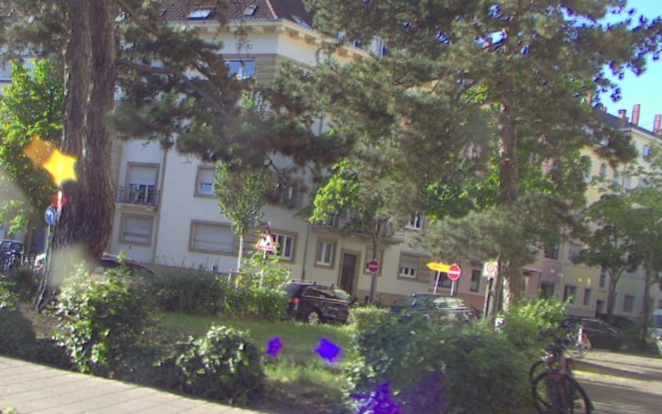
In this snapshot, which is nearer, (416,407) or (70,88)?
(416,407)

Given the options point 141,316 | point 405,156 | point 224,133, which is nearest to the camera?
point 141,316

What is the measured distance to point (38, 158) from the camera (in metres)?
32.9

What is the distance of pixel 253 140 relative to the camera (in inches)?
430

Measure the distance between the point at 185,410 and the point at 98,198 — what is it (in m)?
6.06

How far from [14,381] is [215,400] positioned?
2.16 m

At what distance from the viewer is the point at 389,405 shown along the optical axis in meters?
7.79

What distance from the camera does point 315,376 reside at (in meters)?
10.7

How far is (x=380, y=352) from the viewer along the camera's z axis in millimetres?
7951

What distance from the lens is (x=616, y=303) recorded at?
75.1 meters

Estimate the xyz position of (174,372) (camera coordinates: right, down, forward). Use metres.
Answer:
(-1.71, 1.75, 8.56)

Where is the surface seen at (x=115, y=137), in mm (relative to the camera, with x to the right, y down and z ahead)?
(-3230, -1033, 11745)

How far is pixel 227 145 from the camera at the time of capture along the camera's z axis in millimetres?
11326

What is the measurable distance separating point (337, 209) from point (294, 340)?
90.1 feet

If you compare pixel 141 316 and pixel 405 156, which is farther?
pixel 405 156

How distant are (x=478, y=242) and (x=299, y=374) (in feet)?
45.4

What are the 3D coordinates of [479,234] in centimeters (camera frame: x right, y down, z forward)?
(387, 74, 2288)

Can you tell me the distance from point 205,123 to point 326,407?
4.92m

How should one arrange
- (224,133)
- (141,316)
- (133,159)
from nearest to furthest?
(141,316), (224,133), (133,159)

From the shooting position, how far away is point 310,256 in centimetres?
4789

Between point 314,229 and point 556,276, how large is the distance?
2733cm

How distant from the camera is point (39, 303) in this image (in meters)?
12.8
